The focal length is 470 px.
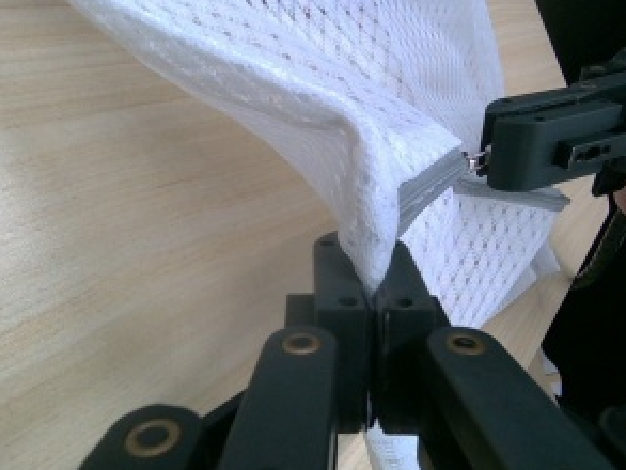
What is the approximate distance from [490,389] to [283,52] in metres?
0.139

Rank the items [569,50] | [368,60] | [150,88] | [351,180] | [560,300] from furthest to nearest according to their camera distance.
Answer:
1. [569,50]
2. [560,300]
3. [368,60]
4. [150,88]
5. [351,180]

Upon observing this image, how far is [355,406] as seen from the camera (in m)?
0.080

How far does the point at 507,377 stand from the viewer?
6.2 centimetres

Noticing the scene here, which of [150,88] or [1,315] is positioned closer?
[1,315]

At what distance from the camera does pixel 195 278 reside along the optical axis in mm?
141

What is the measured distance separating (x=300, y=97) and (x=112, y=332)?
0.254 ft

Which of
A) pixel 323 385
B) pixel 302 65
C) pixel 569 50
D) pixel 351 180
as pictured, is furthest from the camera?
pixel 569 50

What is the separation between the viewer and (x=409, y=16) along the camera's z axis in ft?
0.729

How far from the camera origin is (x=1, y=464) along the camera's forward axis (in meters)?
0.098

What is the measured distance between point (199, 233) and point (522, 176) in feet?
0.339

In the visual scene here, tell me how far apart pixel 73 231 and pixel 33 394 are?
0.040 metres

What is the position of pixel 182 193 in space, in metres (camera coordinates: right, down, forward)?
(-0.040, -0.013, 0.144)

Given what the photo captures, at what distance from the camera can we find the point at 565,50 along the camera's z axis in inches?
21.17

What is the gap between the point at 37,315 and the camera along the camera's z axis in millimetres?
109

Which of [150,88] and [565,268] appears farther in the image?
[565,268]

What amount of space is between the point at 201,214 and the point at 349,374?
8.4cm

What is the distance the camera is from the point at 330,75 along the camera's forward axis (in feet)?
0.584

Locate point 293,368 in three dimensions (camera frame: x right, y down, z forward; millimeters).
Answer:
(-3, 19, 66)

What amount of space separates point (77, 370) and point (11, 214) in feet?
0.134

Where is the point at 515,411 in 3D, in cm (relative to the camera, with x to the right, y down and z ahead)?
(2.5, 2.1, 5.6)

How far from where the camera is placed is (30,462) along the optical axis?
102 mm

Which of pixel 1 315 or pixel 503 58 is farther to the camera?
pixel 503 58
